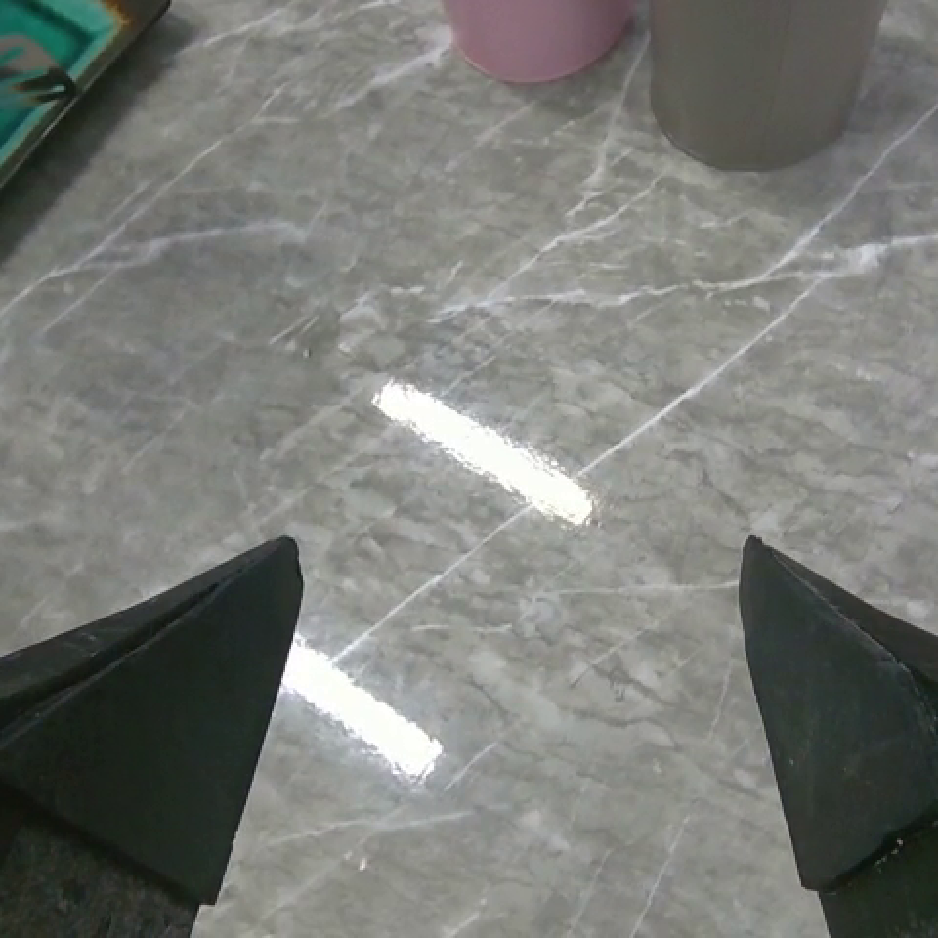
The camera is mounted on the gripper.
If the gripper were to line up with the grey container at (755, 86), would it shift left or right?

Right, no doubt.

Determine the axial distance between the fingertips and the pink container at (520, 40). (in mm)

Roughly 340 mm ahead of the tips.

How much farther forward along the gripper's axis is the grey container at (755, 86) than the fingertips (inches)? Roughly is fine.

10 in from the fingertips.

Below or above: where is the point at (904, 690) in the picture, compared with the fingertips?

The point at (904, 690) appears below the fingertips in the picture.

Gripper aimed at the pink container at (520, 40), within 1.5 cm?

no

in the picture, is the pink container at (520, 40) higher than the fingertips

Yes.

